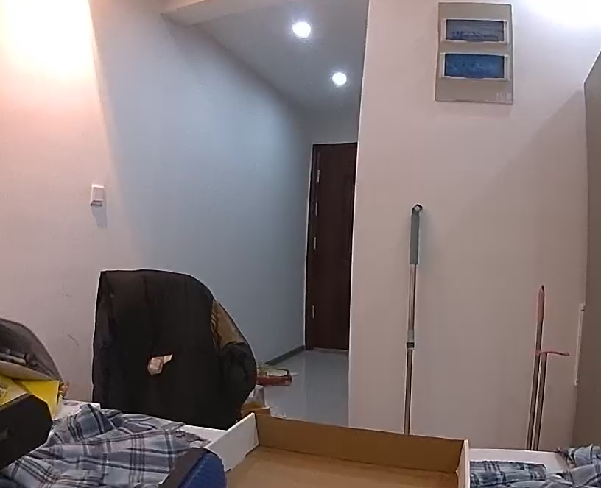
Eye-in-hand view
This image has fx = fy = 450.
### Say whether the spot at pixel (111, 48) sits closer to the lens than the spot at pixel (490, 389) does. Write 1 for yes and 0 for no.
0

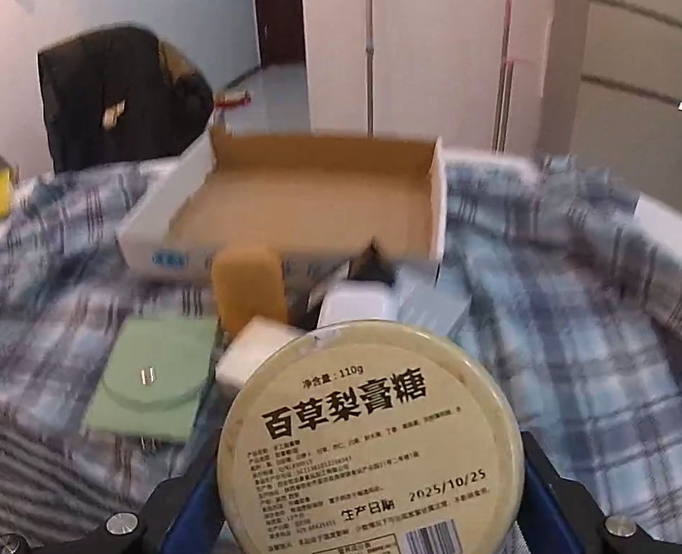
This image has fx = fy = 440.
### Say whether the spot at pixel (327, 26) sits closer to the lens than the spot at pixel (509, 283) does. Write 1 for yes and 0 for no.
0

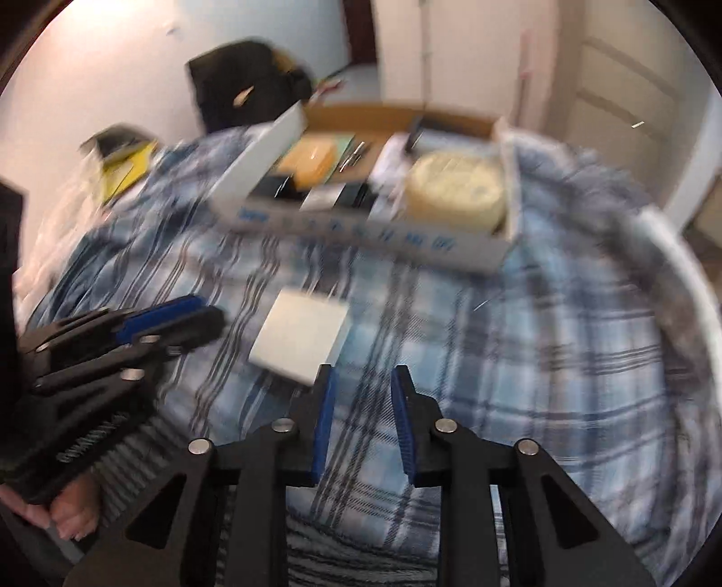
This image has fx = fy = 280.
### Say whether the spot at pixel (431, 357) sits closer to the lens than the spot at pixel (340, 252) does. Write 1 for yes and 0 for no.
1

